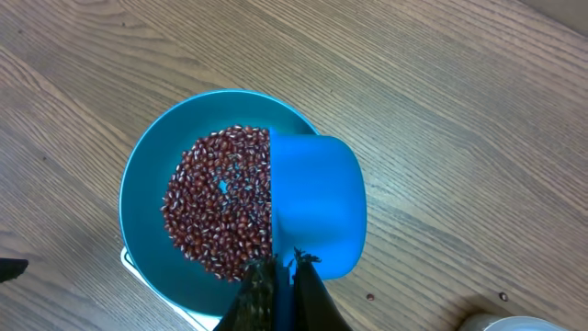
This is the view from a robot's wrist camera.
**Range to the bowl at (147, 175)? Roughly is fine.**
The depth is 245mm.

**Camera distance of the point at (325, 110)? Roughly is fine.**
Estimated at 325mm.

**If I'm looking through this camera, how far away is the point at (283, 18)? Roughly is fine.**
Looks like 342mm.

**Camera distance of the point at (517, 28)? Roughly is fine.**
Estimated at 318mm.

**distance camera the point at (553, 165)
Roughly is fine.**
Estimated at 299mm.

